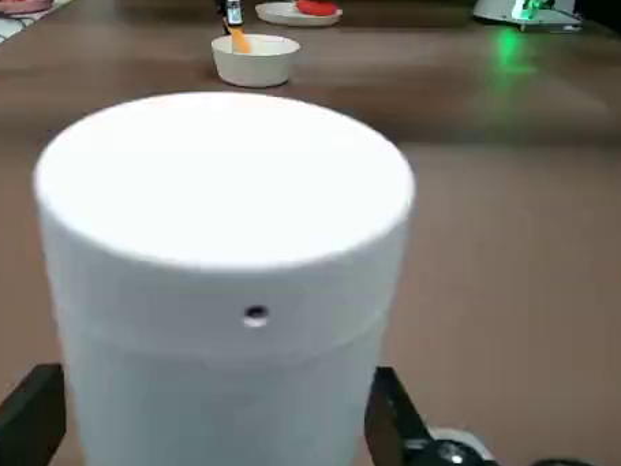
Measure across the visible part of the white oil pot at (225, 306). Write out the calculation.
True span ≈ 5.9 cm
Edge pixels: (53, 307), (389, 307)
Apparent span = 389 − 53 = 336 px
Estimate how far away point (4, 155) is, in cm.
50.1
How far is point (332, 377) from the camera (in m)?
0.091
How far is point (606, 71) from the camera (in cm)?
81.0
